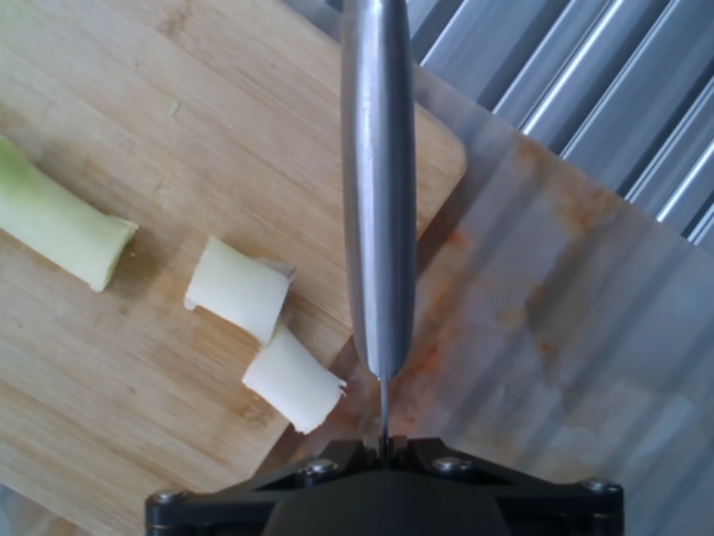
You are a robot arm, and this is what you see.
What is the distance between the camera and point [539, 337]?
Around 0.326 m.
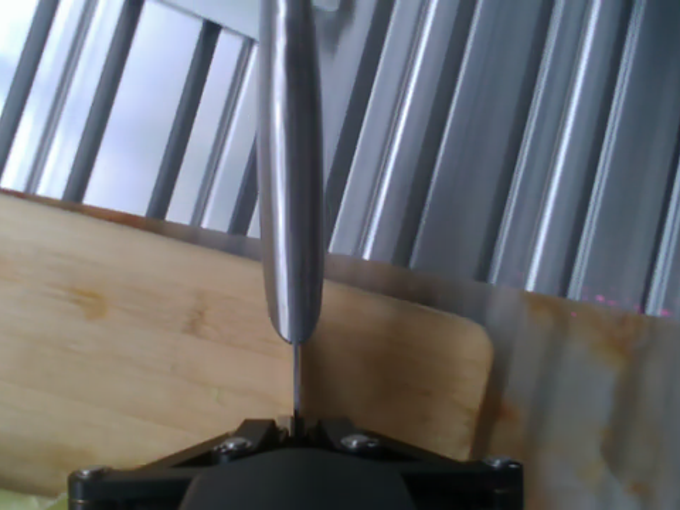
What is the distance between the camera and point [429, 318]?
Around 0.291 m.
